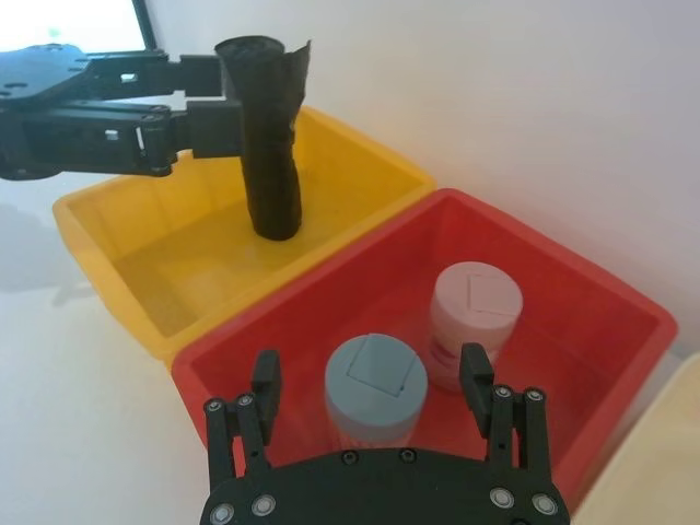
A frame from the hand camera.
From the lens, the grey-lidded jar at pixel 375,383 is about 7 in away.
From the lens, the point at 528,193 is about 13 in away.
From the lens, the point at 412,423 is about 7 in away.
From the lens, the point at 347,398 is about 7 in away.
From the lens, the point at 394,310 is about 13 in away.
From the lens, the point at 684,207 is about 10 in away.
